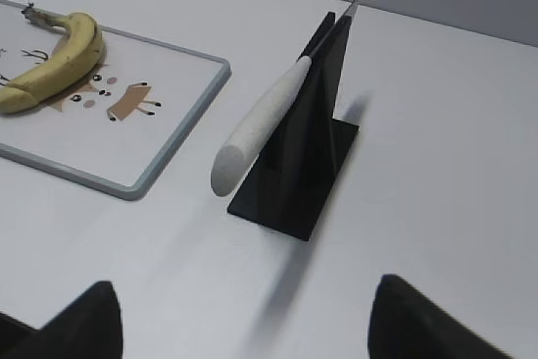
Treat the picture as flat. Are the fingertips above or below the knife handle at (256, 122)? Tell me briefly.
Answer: In the picture, the fingertips are below the knife handle at (256, 122).
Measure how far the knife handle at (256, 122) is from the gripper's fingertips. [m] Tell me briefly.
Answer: Around 0.190m, I'd say.
